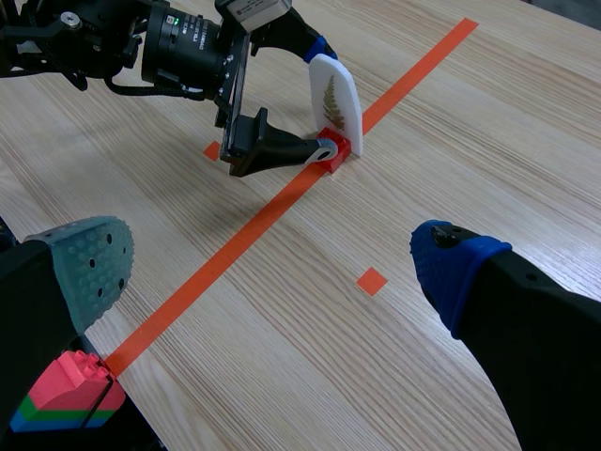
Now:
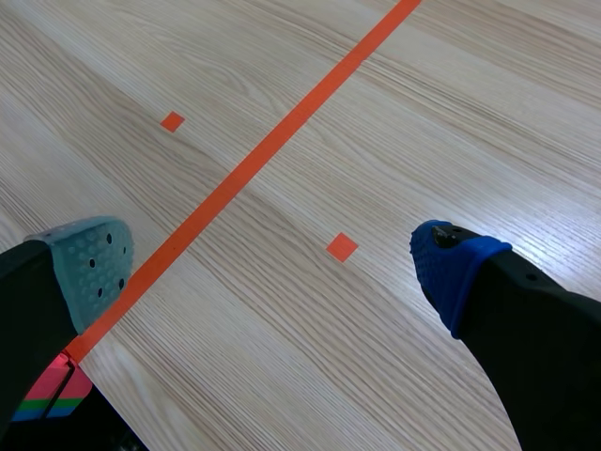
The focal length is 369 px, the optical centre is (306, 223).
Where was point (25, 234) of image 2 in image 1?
hidden
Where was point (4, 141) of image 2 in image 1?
[59, 161]
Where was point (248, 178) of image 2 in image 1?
[284, 209]
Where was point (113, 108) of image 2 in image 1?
[160, 135]
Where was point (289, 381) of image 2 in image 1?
[317, 408]
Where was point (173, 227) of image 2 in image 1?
[211, 252]
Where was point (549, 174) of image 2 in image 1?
[576, 222]
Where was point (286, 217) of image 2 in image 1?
[320, 249]
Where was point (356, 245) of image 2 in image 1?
[385, 280]
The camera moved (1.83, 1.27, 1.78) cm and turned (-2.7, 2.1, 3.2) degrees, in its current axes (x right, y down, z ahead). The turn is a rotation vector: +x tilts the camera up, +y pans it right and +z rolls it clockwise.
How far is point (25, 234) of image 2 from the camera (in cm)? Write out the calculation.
Match in image 1: hidden, so can't triangulate
Depth ≈ 34.7 cm
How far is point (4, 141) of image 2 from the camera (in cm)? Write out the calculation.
Match in image 1: (59, 161)
Lens distortion: too large to triangulate
Depth ≈ 39.0 cm
